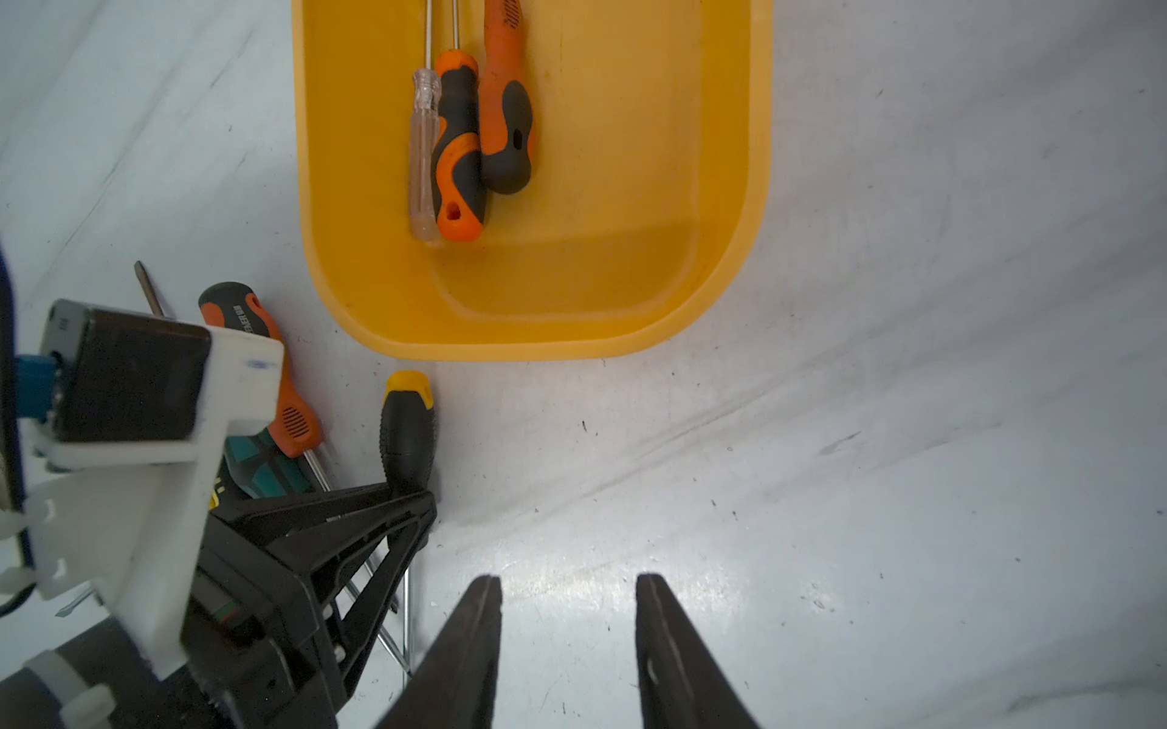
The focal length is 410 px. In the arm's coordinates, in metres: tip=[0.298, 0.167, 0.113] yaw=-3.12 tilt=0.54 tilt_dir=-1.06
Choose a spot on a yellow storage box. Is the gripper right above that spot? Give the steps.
Yellow storage box: at (631, 189)
Spot straight below the gripper: (629, 484)
Offset right in the image ≈ 0.002 m
Offset up in the image ≈ 0.125 m
Image right, in the arm's axes = (cos(yaw), sin(yaw)) = (cos(-3.12), sin(-3.12)) = (-1.000, -0.022)
Image up, in the arm's axes = (-sin(yaw), cos(yaw)) = (0.022, -1.000)
Move = offset right × image right + offset up × image up = 0.002 × (-1.000, -0.022) + 0.125 × (0.022, -1.000) = (0.001, -0.125) m
Target = tip + move = (0.298, 0.167) + (0.001, -0.125) = (0.299, 0.042) m
Distance to move = √(0.001² + (-0.125)²) = 0.125 m
Lined up (within 0.02 m)? 0.125 ≥ 0.02, so no
